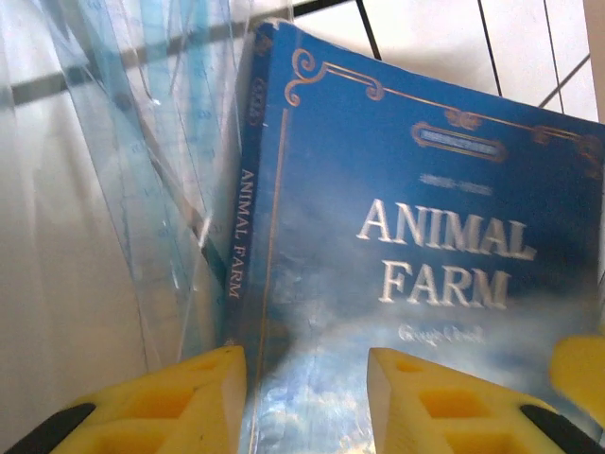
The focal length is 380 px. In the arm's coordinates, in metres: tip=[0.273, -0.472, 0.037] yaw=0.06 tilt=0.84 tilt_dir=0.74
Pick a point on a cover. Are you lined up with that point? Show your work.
Cover: at (425, 189)
Going straight down, the gripper lands at: (276, 354)
Error right in the image: about 0.050 m
Error up in the image: about 0.048 m
Image right, in the arm's axes = (cos(yaw), sin(yaw)) = (cos(0.06), sin(0.06)) = (0.998, 0.060)
Image up, in the arm's axes = (-sin(yaw), cos(yaw)) = (-0.060, 0.998)
Move = error right * image right + error up * image up = 0.050 * (0.998, 0.060) + 0.048 * (-0.060, 0.998) = (0.047, 0.051) m
Target = tip + move = (0.273, -0.472) + (0.047, 0.051) = (0.320, -0.421) m
Distance to move = sqrt(0.047^2 + 0.051^2) = 0.069 m
Lined up (within 0.02 m)? 0.069 >= 0.02, so no
